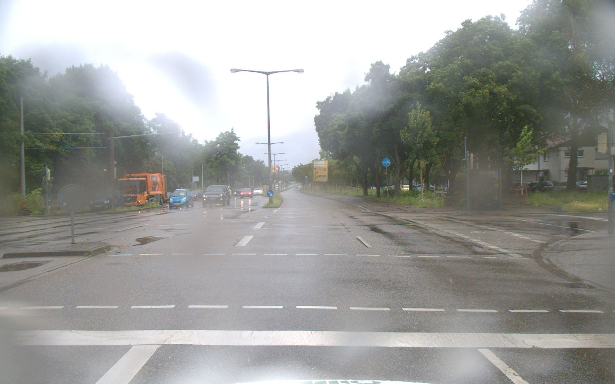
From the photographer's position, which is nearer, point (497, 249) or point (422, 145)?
point (497, 249)

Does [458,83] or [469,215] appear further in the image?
[458,83]

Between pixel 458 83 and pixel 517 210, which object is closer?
pixel 517 210

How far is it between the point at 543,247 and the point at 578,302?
6550 millimetres

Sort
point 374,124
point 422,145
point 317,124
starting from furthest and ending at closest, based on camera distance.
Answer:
point 317,124 → point 374,124 → point 422,145

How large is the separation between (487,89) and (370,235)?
93.5 feet

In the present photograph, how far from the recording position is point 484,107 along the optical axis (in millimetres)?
41573

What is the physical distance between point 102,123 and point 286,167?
1991 inches

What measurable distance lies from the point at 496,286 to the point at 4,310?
7.05 metres

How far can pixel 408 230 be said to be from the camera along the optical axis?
17.3 m

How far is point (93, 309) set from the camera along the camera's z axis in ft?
21.4

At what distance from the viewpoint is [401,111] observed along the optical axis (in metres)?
43.7

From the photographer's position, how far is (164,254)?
449 inches

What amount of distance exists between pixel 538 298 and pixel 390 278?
7.68ft

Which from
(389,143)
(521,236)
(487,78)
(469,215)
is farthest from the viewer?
(389,143)

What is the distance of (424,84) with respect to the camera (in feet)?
146

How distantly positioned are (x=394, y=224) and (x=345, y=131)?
91.9ft

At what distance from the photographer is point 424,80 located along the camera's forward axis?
43.9 metres

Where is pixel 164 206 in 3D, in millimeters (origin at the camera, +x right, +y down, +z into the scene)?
(-14749, 1690, 51470)

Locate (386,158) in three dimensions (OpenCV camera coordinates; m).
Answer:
(6.79, -2.66, 47.40)

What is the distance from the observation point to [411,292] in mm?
7651

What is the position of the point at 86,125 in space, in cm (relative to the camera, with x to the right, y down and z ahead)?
(-3102, -825, 7076)

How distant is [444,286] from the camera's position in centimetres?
829
